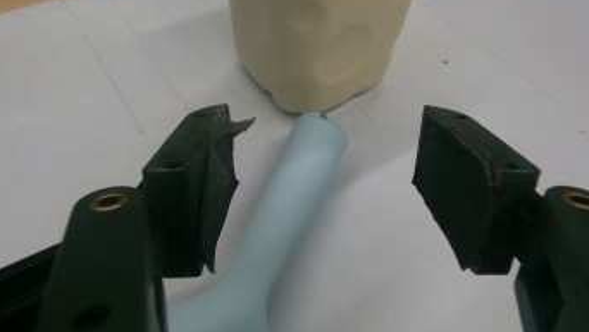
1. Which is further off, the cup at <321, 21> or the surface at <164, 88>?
The surface at <164, 88>.
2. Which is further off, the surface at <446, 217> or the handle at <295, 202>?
The handle at <295, 202>.
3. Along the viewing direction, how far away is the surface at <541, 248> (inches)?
Approximately 2.9in.
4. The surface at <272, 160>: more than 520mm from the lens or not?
No.
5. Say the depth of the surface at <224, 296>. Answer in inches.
Approximately 5.6in.
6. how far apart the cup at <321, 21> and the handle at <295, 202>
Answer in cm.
Approximately 8.2cm.
